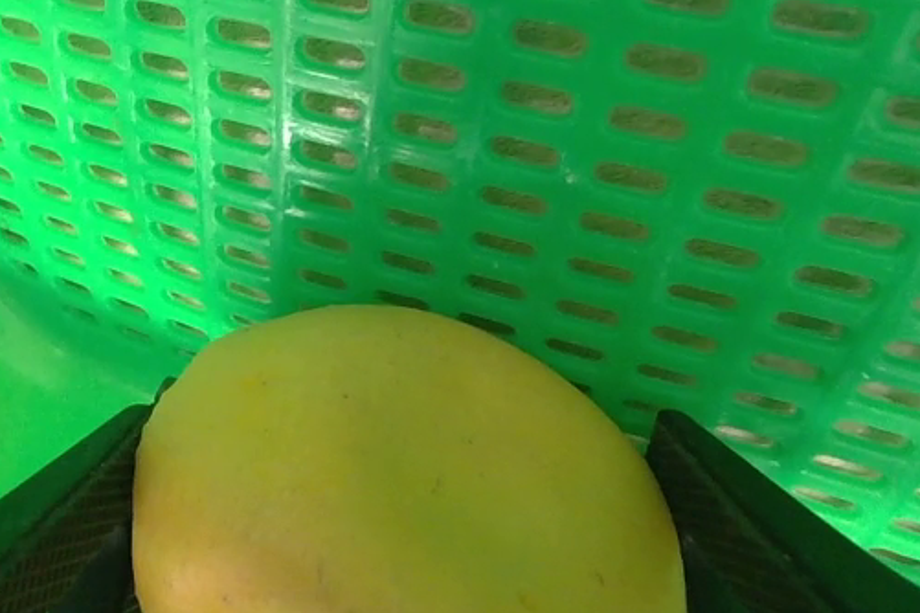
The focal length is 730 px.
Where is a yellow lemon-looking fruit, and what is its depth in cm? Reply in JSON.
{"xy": [368, 476], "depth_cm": 7.0}
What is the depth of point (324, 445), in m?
0.073
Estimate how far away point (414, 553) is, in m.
0.066
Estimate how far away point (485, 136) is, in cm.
8.3
